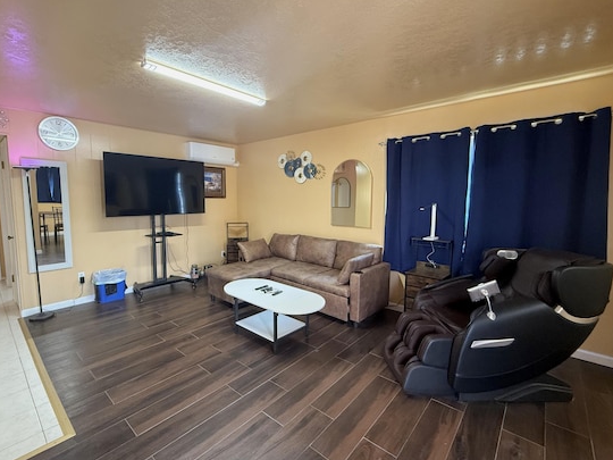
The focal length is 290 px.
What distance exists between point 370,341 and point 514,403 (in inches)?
46.7

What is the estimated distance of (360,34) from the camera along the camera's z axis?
1.83 metres

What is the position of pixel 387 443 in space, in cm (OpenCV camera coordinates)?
(48, 129, 181)

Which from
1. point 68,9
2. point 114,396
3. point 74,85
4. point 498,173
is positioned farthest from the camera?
point 498,173

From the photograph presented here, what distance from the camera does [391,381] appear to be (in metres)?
2.41

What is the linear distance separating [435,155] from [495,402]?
239cm

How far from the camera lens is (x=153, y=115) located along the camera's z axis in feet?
11.3

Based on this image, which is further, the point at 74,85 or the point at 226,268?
the point at 226,268

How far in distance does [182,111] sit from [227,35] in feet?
6.04

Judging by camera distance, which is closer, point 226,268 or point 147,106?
point 147,106

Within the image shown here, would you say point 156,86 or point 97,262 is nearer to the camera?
point 156,86

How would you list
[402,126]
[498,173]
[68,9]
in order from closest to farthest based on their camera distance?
[68,9] < [498,173] < [402,126]

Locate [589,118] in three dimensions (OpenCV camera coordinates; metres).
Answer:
(2.37, -0.94, 2.61)

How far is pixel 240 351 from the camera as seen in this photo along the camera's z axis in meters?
2.74

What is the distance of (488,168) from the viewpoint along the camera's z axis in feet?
10.1

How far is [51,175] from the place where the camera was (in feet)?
10.8

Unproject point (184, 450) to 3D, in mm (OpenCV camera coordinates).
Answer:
(-725, 1293, 1663)

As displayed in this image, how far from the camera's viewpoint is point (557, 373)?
2661 millimetres

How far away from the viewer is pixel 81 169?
144 inches

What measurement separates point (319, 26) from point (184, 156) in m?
3.73

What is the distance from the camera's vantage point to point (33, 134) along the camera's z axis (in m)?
3.22

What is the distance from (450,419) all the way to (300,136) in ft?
13.0

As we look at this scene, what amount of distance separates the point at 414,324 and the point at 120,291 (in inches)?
153
